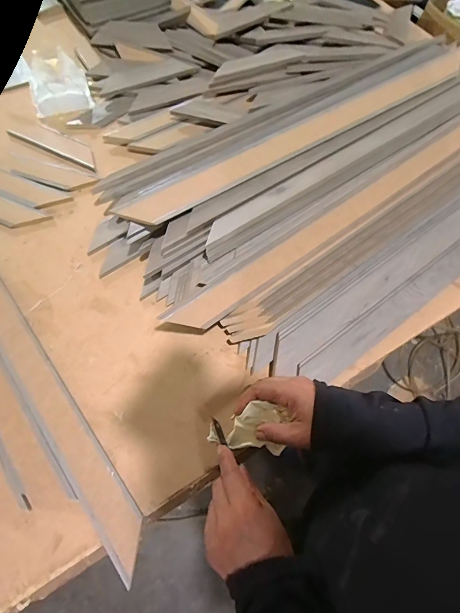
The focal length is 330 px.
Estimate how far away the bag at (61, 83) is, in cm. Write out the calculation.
Opposite edges: (57, 48), (68, 114)
Real span ~ 12.9 cm
Apparent span = sqrt((68 - 57)**2 + (114 - 48)**2) = 67 px
Distance = focal length * real span / apparent span = 330 * 12.9 / 67 = 63.5 cm
